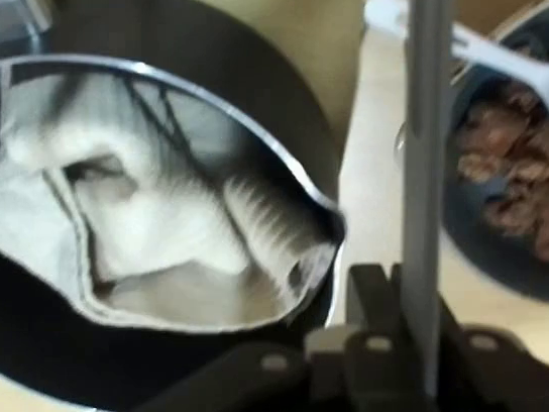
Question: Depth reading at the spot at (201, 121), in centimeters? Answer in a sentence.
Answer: It's roughly 33.5 cm from the lens.

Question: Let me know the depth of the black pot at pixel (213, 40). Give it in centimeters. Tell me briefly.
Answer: Depth: 31.1 cm.

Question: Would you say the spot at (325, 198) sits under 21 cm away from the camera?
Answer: No.

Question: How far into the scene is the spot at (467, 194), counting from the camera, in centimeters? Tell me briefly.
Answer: Close to 37.7 cm.

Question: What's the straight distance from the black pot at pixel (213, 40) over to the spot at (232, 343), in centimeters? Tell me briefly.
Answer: Straight line: 17.1 cm.

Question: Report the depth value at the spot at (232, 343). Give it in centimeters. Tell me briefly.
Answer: Somewhere near 40.3 cm.

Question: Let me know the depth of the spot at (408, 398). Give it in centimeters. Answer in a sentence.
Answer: That's 10.4 cm.

